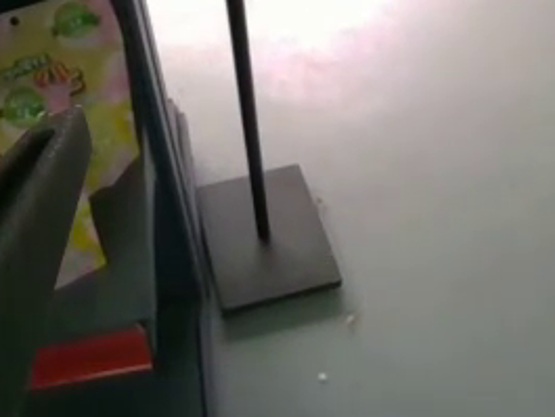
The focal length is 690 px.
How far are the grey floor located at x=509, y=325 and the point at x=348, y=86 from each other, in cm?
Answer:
~65.1cm
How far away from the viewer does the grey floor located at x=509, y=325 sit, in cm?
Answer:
~122.2cm
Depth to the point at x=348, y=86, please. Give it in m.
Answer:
~1.581m
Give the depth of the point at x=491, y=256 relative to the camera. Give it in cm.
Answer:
~131.0cm
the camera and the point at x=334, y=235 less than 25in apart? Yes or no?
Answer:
No
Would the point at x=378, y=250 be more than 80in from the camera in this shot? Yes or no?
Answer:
No
